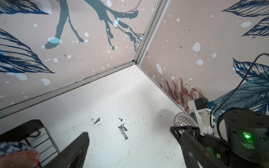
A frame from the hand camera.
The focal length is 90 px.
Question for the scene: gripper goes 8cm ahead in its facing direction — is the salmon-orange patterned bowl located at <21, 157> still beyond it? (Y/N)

N.

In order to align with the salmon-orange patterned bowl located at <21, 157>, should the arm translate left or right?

I'm going with left.

